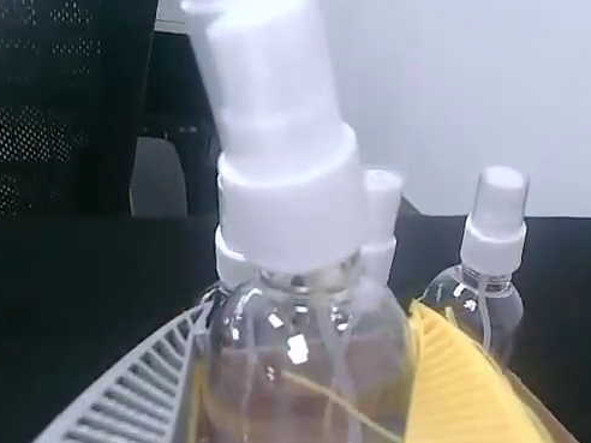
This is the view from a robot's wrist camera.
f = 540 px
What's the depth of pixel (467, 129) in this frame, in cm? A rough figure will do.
Roughly 95 cm.
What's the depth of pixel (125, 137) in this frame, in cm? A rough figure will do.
Roughly 45 cm.
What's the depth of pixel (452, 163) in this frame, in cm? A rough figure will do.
Roughly 100 cm.
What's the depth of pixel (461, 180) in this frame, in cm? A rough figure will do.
Roughly 99 cm.
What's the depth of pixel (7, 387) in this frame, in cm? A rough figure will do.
Roughly 28 cm.
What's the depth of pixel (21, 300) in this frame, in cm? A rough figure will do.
Roughly 34 cm.
